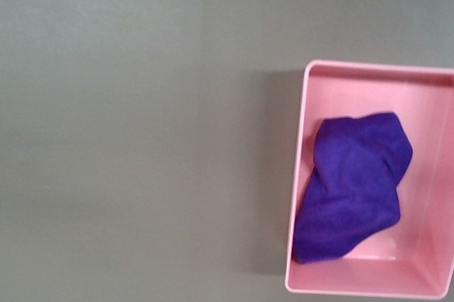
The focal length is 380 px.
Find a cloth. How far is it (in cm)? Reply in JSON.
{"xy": [363, 154], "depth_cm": 55.7}
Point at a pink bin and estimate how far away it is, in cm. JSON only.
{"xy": [443, 107], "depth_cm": 56.2}
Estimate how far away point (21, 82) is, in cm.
56.0
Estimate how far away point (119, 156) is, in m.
0.594
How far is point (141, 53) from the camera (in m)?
0.543
